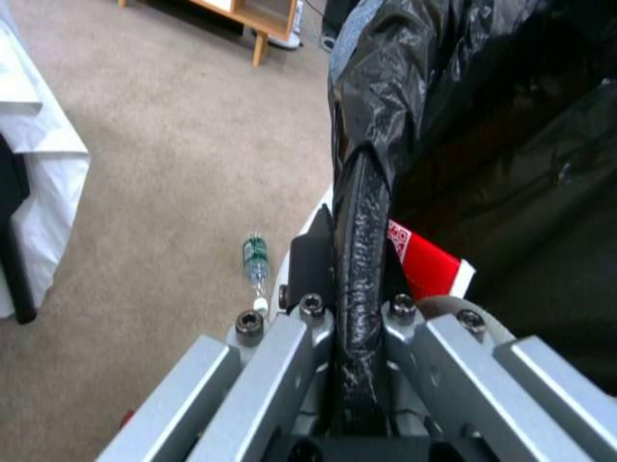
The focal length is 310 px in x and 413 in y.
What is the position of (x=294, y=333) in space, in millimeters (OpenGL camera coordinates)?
(-3, -21, -83)

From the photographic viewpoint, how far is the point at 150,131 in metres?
1.012

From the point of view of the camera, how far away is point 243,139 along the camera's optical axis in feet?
3.808

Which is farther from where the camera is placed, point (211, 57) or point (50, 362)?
point (211, 57)

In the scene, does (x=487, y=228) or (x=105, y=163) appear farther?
(x=105, y=163)

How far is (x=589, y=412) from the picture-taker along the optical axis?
0.203ft

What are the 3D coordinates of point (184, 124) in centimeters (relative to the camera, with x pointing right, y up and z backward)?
(-42.6, 27.4, -110.0)

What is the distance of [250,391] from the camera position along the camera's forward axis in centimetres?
6.8

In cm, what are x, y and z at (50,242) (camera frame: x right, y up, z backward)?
(-41.8, -1.7, -51.2)

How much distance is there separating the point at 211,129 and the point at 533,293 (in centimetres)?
109.7

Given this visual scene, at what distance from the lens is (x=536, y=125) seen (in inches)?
7.29

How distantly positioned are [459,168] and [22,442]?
634 mm

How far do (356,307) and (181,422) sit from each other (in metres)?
0.049

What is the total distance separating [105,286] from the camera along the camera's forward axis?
64.4 centimetres

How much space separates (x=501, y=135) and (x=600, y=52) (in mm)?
52

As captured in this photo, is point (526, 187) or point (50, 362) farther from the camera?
point (50, 362)

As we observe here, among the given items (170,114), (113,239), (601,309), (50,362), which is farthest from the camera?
(170,114)

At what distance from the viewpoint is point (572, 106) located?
178 mm

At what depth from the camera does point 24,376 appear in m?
0.509

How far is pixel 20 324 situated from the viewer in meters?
0.553

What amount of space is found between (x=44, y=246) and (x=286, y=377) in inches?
24.00

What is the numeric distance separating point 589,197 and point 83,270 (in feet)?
2.583

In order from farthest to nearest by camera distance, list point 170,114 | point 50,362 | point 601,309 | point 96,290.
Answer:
point 170,114 → point 96,290 → point 50,362 → point 601,309
